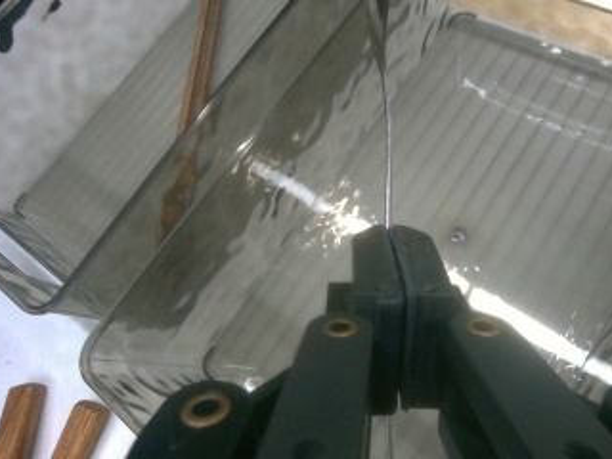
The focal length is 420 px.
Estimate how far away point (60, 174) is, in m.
0.269
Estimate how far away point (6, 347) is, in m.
0.235
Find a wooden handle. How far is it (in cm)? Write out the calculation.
Pixel: (18, 425)
Edges: (0, 417), (35, 426)
Apparent span = sqrt((35 - 0)^2 + (426 - 417)^2) = 36 px
True span: about 1.7 cm
Distance = focal length * true span / apparent span = 420 * 1.7 / 36 = 19.8 cm
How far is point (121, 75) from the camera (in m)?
0.285
